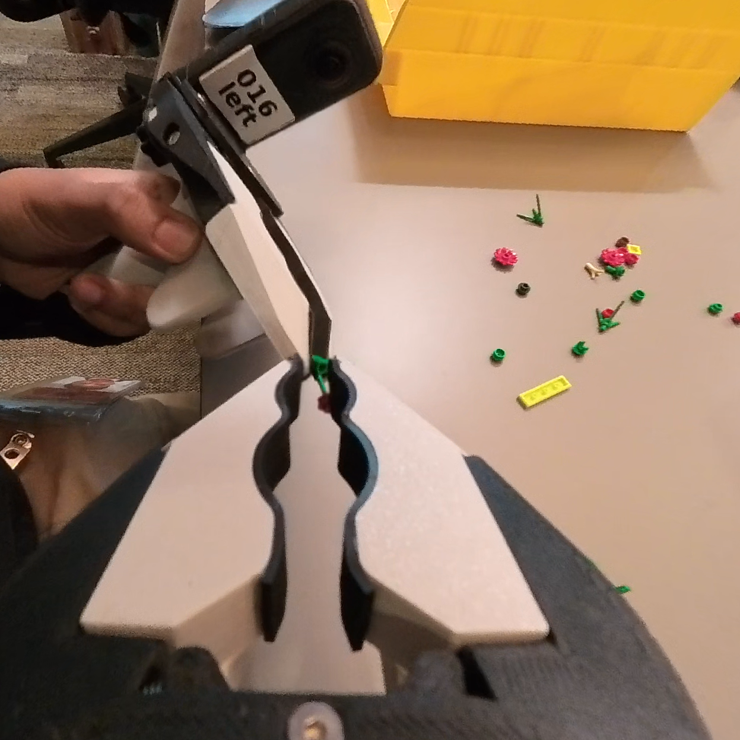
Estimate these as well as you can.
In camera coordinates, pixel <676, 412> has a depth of 0.286 m.
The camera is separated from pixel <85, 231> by 0.189 m.
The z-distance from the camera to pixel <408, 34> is 0.346 m.
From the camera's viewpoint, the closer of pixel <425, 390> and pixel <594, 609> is pixel <594, 609>.
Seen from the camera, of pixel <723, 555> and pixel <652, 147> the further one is pixel <652, 147>.
